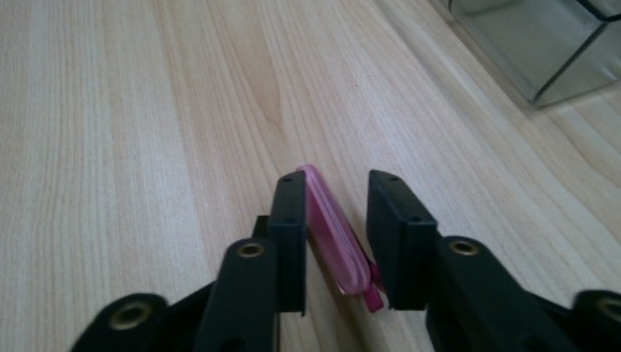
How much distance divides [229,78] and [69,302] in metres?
0.10

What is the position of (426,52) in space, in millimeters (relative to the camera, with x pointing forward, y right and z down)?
(150, 56, -59)

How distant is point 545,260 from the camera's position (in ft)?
0.35

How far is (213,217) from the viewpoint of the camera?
114 millimetres

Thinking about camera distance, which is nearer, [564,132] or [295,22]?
[564,132]

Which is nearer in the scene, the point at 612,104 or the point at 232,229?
the point at 232,229

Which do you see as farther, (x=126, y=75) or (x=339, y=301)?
(x=126, y=75)

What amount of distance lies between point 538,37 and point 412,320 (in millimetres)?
108

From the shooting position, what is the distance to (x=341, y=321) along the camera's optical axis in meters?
0.10

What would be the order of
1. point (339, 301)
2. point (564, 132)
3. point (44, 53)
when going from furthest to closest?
point (44, 53), point (564, 132), point (339, 301)

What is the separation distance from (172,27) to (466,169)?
15.3 centimetres

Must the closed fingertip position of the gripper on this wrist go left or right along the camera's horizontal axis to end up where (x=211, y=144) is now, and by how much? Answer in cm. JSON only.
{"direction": "left", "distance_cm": 4.8}

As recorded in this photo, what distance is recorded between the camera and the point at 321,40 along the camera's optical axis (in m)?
0.15

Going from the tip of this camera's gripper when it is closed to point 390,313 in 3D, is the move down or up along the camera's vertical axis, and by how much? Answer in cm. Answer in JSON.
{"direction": "down", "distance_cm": 3.5}

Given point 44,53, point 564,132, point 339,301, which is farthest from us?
point 44,53

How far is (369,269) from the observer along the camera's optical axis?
0.296 ft

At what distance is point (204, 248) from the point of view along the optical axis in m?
0.11

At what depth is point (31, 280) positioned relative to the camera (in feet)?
0.34

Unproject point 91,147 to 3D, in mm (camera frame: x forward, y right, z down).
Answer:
(128, -88, -12)

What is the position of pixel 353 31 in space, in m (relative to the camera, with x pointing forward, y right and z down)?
(0.156, 0.022, -0.072)

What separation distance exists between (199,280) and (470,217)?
0.10 meters

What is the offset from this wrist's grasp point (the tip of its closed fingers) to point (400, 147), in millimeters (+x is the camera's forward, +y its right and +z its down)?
(14, 27, -20)

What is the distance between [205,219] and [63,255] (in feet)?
0.16

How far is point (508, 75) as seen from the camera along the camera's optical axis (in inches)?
5.27

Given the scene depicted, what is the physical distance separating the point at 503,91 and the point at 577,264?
0.244ft

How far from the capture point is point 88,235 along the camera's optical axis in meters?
0.11

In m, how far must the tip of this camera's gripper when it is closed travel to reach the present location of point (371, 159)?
0.03
